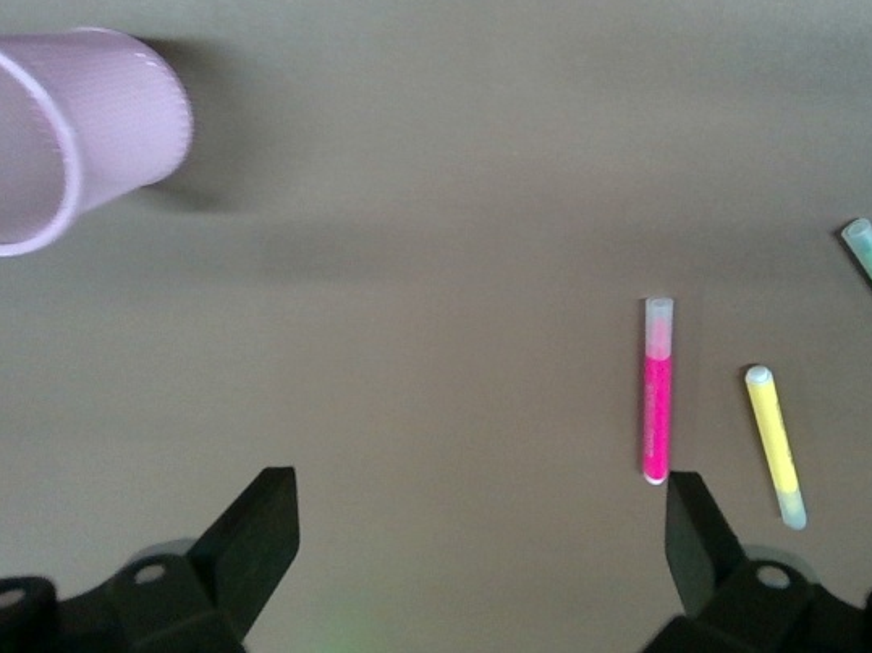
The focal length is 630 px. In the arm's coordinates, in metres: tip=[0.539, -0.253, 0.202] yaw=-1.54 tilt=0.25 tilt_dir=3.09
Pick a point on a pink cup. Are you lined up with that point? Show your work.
Pink cup: pixel (93, 107)
Spot straight below the gripper: (509, 259)
Error right in the picture ≈ -0.163 m
Error up in the picture ≈ 0.095 m
Picture right, in the arm's axes = (cos(yaw), sin(yaw)) = (cos(-1.54), sin(-1.54)) = (0.031, -1.000)
Picture up, in the arm's axes = (-sin(yaw), cos(yaw)) = (1.000, 0.031)
Move = error right × picture right + error up × picture up = -0.163 × (0.031, -1.000) + 0.095 × (1.000, 0.031) = (0.090, 0.166) m
Target = tip + move = (0.539, -0.253) + (0.090, 0.166) = (0.629, -0.087) m
Distance to move = √(0.090² + 0.166²) = 0.189 m
Lined up (within 0.02 m)? 0.189 ≥ 0.02, so no
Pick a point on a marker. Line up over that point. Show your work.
Marker: pixel (859, 233)
Spot straight below the gripper: (509, 259)
Error right in the picture ≈ 0.195 m
Error up in the picture ≈ 0.015 m
Picture right, in the arm's axes = (cos(yaw), sin(yaw)) = (cos(-1.54), sin(-1.54)) = (0.031, -1.000)
Picture up, in the arm's axes = (-sin(yaw), cos(yaw)) = (1.000, 0.031)
Move = error right × picture right + error up × picture up = 0.195 × (0.031, -1.000) + 0.015 × (1.000, 0.031) = (0.021, -0.195) m
Target = tip + move = (0.539, -0.253) + (0.021, -0.195) = (0.560, -0.448) m
Distance to move = √(0.021² + (-0.195)²) = 0.196 m
Lined up already (within 0.02 m)? 0.196 ≥ 0.02, so no
